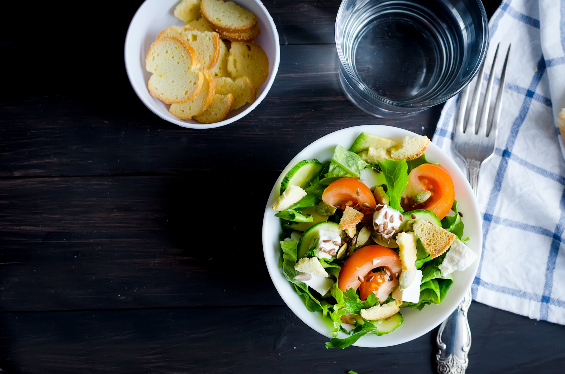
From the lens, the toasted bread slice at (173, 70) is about 43.1 cm away.
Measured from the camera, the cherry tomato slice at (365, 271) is 37.2 cm away.
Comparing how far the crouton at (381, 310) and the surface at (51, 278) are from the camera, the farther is the surface at (51, 278).
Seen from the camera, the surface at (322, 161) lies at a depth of 40.6 cm.
